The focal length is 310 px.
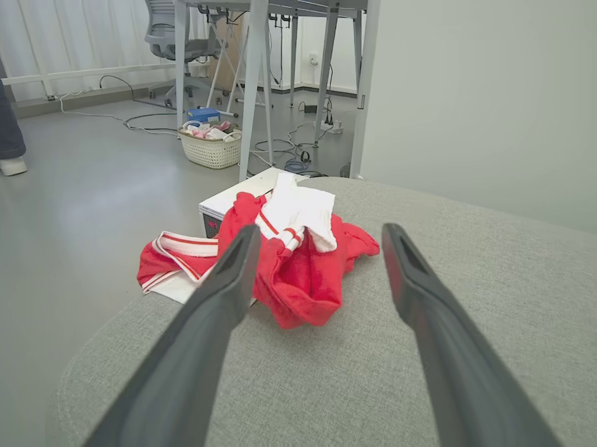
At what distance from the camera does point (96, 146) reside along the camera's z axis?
1.685 meters

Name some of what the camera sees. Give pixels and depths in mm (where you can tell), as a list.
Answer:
- garment [291,267]
- basket [213,145]: 1348 mm

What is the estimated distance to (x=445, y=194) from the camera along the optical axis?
70.8cm

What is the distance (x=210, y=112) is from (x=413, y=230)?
1.463 m

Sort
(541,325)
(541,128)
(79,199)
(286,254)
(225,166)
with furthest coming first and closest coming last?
(225,166), (79,199), (541,128), (541,325), (286,254)

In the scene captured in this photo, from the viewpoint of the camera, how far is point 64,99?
2183mm

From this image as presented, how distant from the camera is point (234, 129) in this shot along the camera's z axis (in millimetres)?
1485

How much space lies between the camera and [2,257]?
35.41 inches

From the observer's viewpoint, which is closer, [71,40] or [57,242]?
[57,242]

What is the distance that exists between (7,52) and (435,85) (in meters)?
2.598

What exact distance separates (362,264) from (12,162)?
1.638 meters

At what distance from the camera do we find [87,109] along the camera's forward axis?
2358 mm

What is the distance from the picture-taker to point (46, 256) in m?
0.913

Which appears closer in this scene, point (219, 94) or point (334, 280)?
point (334, 280)

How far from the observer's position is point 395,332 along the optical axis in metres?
0.261

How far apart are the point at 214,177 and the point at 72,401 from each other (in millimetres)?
1180

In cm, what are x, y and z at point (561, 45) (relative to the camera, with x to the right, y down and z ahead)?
(44.5, -30.3, 47.1)

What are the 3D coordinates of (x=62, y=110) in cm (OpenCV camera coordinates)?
(-175.2, -83.9, 222.7)
